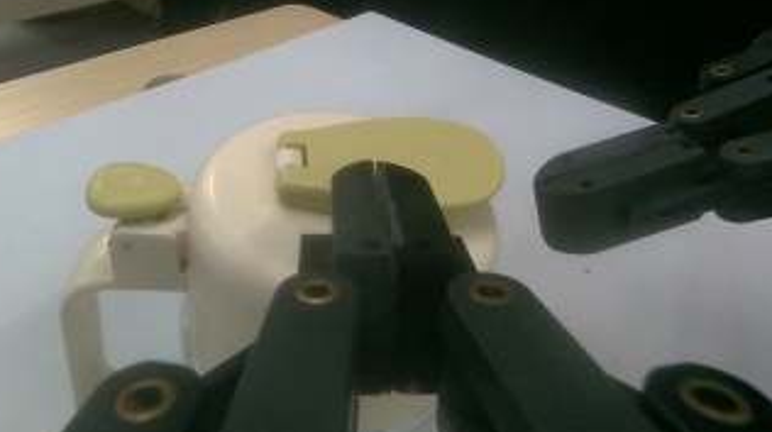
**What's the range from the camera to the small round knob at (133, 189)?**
12.4 centimetres.

